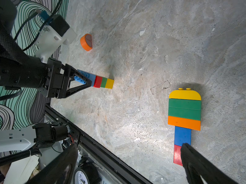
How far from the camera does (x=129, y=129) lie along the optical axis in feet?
1.102

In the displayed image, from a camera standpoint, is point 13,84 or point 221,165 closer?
point 13,84

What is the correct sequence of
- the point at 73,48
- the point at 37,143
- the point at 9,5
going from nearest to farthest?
1. the point at 9,5
2. the point at 37,143
3. the point at 73,48

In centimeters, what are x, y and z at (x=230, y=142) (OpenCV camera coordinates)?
(21.6, 9.5, 20.1)

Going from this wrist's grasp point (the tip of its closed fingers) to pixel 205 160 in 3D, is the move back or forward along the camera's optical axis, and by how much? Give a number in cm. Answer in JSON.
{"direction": "back", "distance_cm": 2.5}

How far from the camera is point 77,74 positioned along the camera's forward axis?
237 mm

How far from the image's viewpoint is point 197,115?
21.0 cm

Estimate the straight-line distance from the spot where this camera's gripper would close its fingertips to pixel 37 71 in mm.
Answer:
204

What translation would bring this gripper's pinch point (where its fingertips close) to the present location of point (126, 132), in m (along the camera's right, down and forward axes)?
(0.007, 0.075, 0.247)

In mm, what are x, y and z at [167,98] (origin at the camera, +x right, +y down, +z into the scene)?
(121, 17, 275)

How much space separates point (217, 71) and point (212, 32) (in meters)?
0.086

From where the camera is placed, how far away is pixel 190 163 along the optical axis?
0.265ft

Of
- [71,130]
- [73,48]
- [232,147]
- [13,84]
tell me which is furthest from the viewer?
[73,48]

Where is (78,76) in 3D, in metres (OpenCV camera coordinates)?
(-0.112, -0.035, 0.263)

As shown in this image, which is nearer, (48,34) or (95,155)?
(48,34)

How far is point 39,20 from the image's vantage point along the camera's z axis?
59.8 cm

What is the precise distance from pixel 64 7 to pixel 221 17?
79.5cm

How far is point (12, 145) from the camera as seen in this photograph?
1.106 ft

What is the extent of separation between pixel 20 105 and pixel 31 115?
0.278ft

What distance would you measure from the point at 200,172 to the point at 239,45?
0.268 m

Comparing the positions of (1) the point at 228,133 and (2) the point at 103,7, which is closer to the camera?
(1) the point at 228,133

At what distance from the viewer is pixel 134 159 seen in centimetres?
31.9

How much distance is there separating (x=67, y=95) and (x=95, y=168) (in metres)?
0.312

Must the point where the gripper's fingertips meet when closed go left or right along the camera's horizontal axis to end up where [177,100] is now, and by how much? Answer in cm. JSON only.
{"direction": "right", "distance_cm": 12.1}

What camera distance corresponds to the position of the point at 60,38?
21.3 cm

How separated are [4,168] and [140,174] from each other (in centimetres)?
101.4

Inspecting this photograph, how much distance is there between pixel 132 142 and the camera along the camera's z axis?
1.072ft
